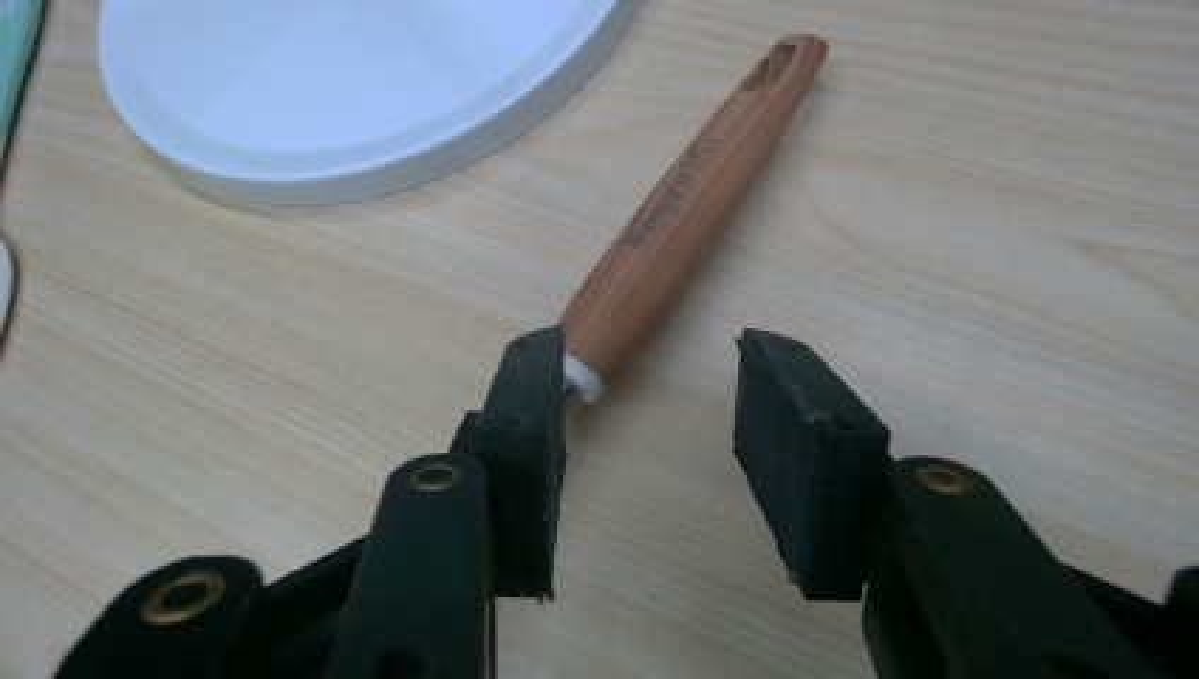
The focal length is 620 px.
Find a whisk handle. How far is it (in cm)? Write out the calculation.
Position in the image: (694, 193)
Edges: (664, 175), (725, 221)
Size in pixels = √((725 - 664)² + (221 - 175)²) = 76 px
True size ≈ 1.9 cm
Depth = focal length × true size / size in pixels = 620 × 1.9 / 76 = 15.5 cm
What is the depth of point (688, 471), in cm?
14.7
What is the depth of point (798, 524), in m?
0.08
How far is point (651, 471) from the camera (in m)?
0.15
